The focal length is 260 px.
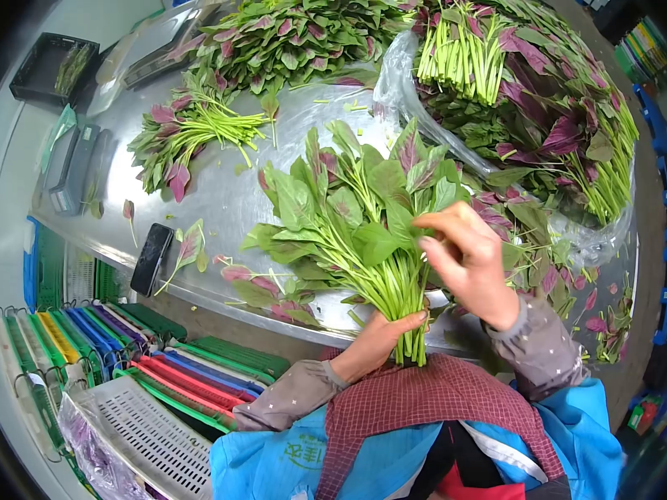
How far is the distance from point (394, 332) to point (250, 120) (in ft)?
1.581

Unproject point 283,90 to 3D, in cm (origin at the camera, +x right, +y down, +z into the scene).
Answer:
(-11.2, -35.8, 48.7)

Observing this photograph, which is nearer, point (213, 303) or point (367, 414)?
point (367, 414)

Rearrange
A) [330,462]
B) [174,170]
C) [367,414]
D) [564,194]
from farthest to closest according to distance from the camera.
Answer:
[174,170]
[564,194]
[367,414]
[330,462]

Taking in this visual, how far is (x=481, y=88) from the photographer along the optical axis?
10.02 inches

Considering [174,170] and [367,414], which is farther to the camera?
[174,170]

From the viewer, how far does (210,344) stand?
1130 mm

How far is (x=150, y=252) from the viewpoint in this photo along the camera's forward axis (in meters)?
0.474

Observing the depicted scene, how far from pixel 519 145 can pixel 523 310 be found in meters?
0.284

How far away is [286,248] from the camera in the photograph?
319mm

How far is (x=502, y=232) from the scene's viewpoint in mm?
390

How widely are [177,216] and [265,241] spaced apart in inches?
12.49

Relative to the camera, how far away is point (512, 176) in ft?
1.150

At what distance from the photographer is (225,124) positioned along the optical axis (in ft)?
1.489

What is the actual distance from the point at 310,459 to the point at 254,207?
0.429m

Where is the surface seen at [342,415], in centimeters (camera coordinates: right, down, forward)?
(0.9, 17.1, 22.4)

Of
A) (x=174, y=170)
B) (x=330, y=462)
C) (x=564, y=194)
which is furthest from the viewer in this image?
(x=174, y=170)

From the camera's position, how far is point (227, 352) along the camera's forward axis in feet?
3.658

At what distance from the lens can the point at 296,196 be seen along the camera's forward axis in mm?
281

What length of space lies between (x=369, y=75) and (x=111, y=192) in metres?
0.977

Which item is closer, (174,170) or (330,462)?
(330,462)

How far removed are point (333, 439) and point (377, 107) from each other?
534 mm

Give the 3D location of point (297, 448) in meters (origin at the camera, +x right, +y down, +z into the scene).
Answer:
(-0.034, 0.188, 0.187)
